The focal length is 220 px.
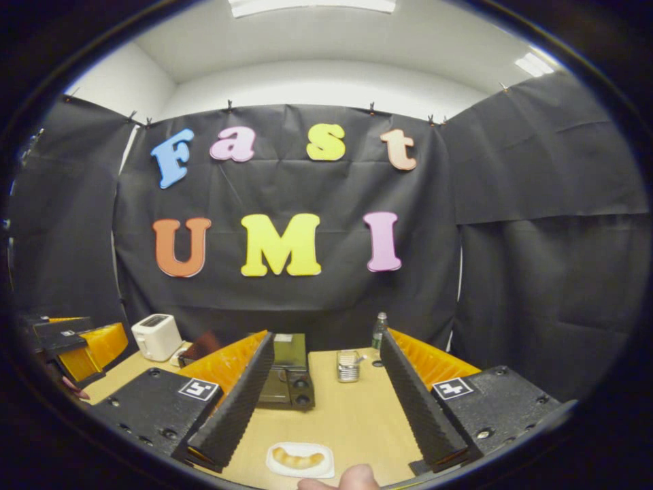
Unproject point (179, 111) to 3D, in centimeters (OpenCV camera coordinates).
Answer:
(-87.8, -91.3, 83.0)

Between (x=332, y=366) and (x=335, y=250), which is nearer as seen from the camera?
(x=332, y=366)

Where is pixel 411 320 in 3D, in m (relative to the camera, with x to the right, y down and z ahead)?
(0.441, 0.440, 1.015)

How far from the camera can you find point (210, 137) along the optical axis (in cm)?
90.4

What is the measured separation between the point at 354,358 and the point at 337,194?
0.81m

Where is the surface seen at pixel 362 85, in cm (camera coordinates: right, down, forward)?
(26.9, -135.7, 119.6)

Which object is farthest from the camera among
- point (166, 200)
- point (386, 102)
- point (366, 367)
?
point (386, 102)

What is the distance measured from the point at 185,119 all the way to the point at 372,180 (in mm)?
1146

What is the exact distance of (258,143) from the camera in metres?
0.98

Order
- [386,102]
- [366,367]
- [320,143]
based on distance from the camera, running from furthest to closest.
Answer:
[386,102] → [320,143] → [366,367]

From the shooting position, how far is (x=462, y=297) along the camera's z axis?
3.319 feet

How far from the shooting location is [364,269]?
3.305 feet

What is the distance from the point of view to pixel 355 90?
3.850 ft

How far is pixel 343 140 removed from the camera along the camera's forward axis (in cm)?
107.9

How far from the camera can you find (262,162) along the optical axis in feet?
3.21

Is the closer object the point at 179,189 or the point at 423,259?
the point at 179,189

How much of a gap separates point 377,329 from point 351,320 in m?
0.23

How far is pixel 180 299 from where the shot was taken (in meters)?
0.84

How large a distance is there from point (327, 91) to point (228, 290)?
150.2cm

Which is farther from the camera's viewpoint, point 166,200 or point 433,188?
point 433,188

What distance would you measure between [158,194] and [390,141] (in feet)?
4.33

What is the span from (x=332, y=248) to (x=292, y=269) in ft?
0.69

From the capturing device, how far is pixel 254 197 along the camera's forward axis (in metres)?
0.96
